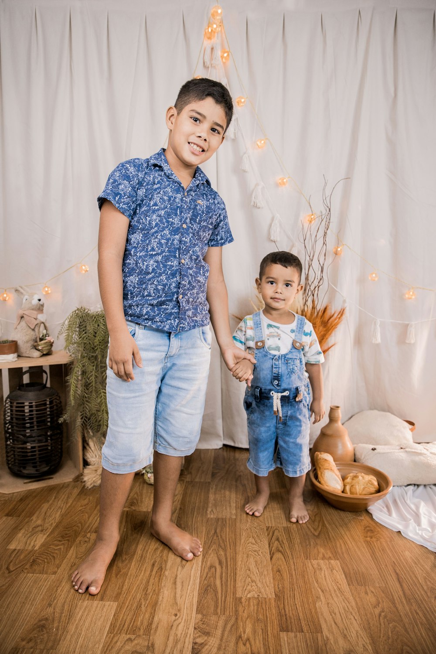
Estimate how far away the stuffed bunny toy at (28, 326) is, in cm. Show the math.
Edges: (32, 293), (30, 357)
Physical size ≈ 28.8 cm
Apparent size = √((32 − 30)² + (357 − 293)²) = 64 px
Focal length ≈ 450 px
Distance = focal length × physical size / apparent size = 450 × 28.8 / 64 = 202.5 cm
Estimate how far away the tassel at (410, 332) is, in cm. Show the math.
Edges: (410, 322), (410, 343)
Physical size ≈ 10.7 cm
Apparent size = 343 − 322 = 21 px
Distance = focal length × physical size / apparent size = 450 × 10.7 / 21 = 229.3 cm
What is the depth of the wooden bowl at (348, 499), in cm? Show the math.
Edges: (311, 483), (392, 483)
Physical size ≈ 30.8 cm
Apparent size = 392 − 311 = 81 px
Distance = focal length × physical size / apparent size = 450 × 30.8 / 81 = 171.1 cm
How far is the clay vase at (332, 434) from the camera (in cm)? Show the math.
Edges: (336, 405), (336, 462)
Physical size ≈ 25.5 cm
Apparent size = 462 − 405 = 57 px
Distance = focal length × physical size / apparent size = 450 × 25.5 / 57 = 201.3 cm
